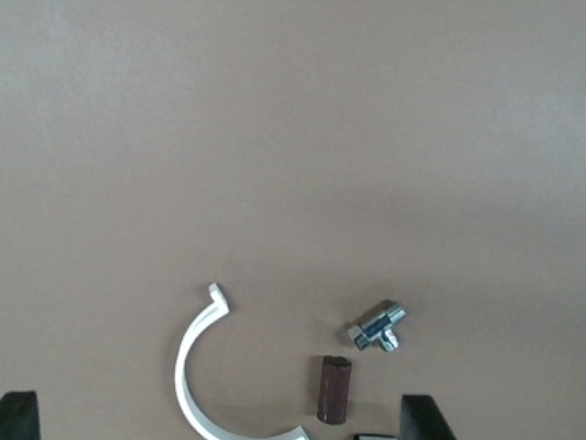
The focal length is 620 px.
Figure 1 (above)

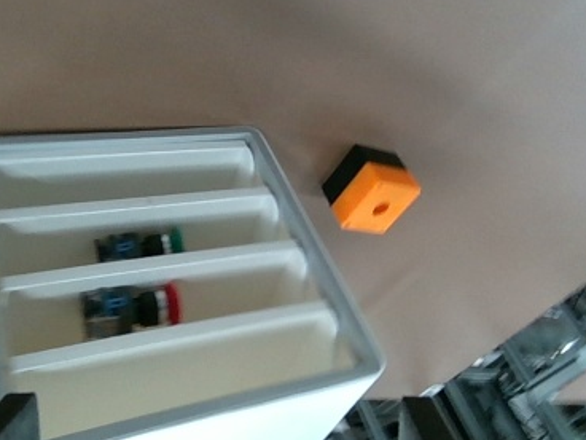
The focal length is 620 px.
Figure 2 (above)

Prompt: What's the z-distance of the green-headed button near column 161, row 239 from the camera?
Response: 563 millimetres.

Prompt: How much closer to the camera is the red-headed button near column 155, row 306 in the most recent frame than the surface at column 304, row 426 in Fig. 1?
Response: 139 millimetres.

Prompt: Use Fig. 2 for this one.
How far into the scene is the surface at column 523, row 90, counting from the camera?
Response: 766 millimetres.

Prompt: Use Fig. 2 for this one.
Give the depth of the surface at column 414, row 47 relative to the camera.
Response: 642 millimetres.

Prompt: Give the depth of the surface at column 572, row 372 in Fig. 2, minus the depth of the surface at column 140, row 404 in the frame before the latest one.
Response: 1420 millimetres.

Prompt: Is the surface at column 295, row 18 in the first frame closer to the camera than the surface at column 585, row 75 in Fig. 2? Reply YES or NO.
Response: YES.

